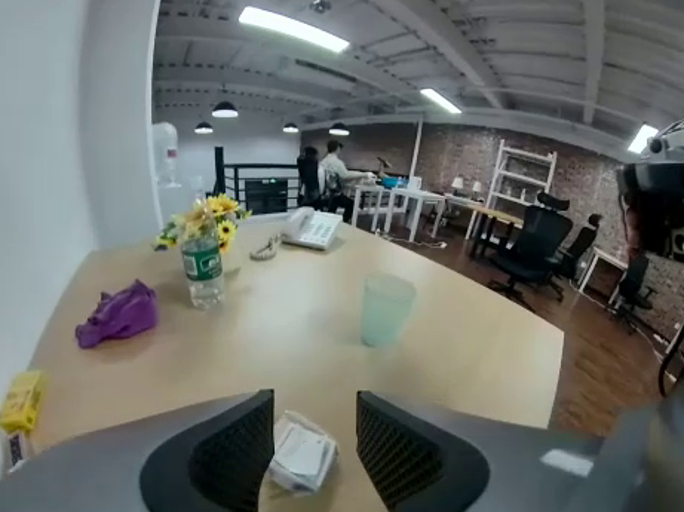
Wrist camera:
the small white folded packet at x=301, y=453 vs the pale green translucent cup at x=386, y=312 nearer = small white folded packet
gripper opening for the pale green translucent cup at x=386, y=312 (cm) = 6.7
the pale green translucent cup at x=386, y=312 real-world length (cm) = 10.8
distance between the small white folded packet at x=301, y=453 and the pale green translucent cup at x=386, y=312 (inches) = 8.0
